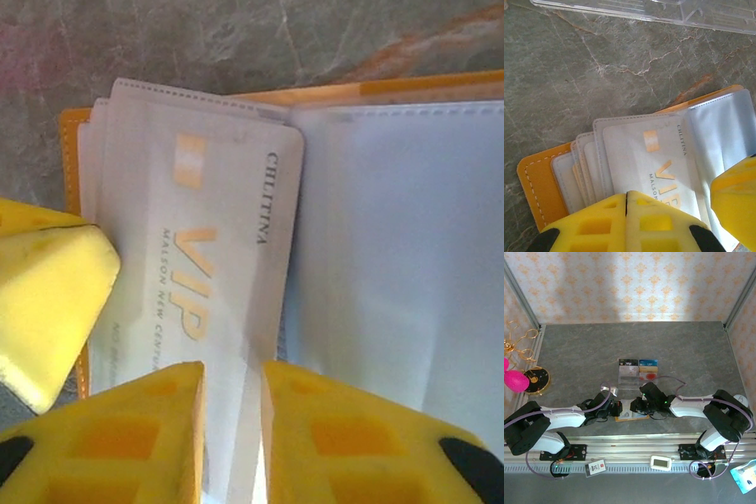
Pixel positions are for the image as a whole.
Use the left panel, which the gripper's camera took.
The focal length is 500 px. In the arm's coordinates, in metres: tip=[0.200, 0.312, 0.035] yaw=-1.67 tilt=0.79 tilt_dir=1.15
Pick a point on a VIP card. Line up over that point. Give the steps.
VIP card: at (198, 266)
Spot straight below the gripper: (260, 368)
Offset right in the image ≈ -0.019 m
Offset up in the image ≈ 0.017 m
Image right, in the arm's axes = (cos(yaw), sin(yaw)) = (cos(-1.67), sin(-1.67)) = (-0.099, -0.995)
Image up, in the arm's axes = (-sin(yaw), cos(yaw)) = (0.995, -0.099)
Move = offset right × image right + offset up × image up = -0.019 × (-0.099, -0.995) + 0.017 × (0.995, -0.099) = (0.019, 0.017) m
New position = tip + move = (0.200, 0.312) + (0.019, 0.017) = (0.219, 0.329) m
Length of the move = √(0.019² + 0.017²) = 0.025 m
Lined up already (within 0.02 m)? 0.025 ≥ 0.02, so no
